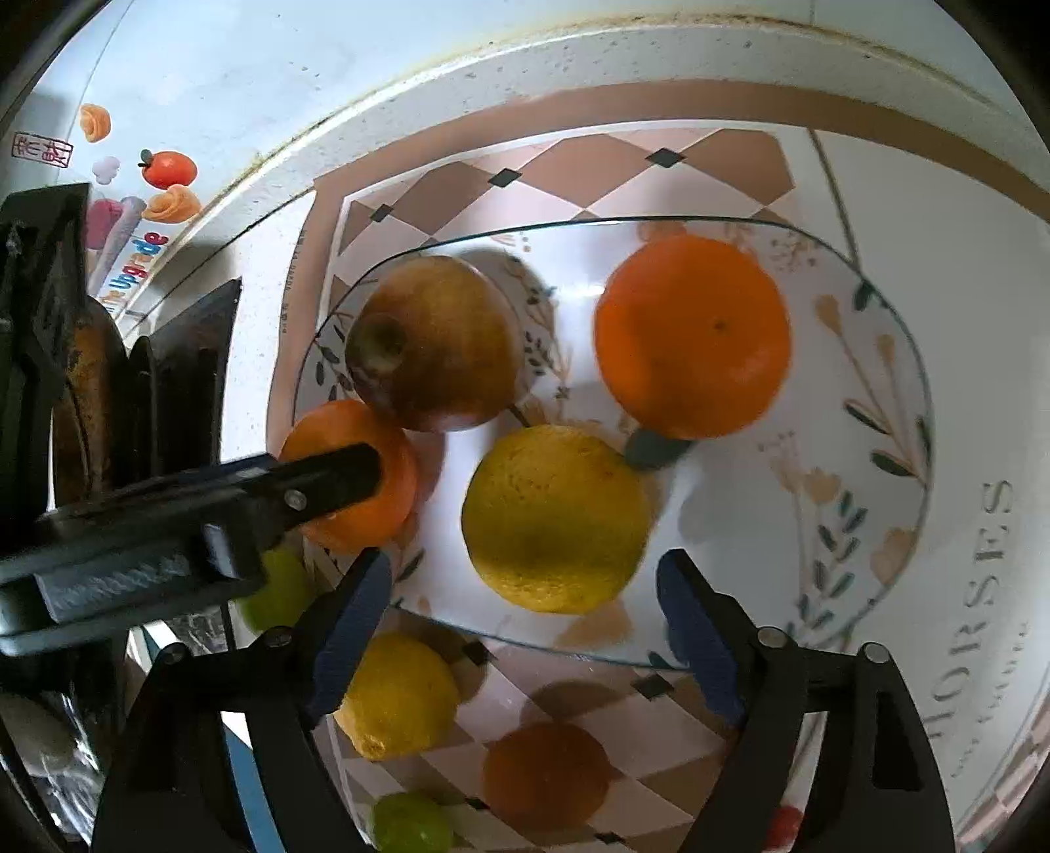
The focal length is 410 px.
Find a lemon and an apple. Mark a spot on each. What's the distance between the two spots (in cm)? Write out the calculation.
Lemon: pixel (555, 519), depth ≈ 11.2 cm
Apple: pixel (434, 342), depth ≈ 11.6 cm
Difference across the image ≈ 6.3 cm
Depth difference = 11.6 − 11.2 = 0.4 cm
Distance = √(difference across the image² + depth difference²) = √(6.3² + 0.4²) = 6.3 cm
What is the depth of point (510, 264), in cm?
15.3
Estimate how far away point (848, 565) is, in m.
0.103
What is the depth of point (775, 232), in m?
0.107
